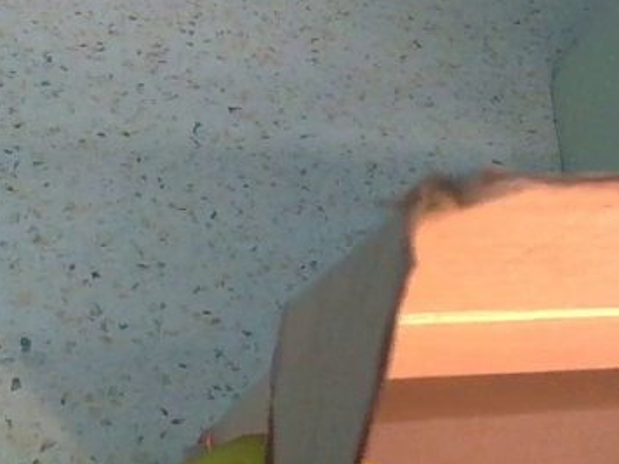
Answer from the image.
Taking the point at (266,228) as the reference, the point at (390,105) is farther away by 56 millimeters.
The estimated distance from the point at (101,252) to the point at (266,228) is 56 millimeters.
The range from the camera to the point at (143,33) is 274 millimeters.
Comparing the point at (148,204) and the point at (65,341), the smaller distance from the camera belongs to the point at (65,341).
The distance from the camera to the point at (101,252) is 209 millimeters.
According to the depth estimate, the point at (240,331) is 206 millimeters from the camera.
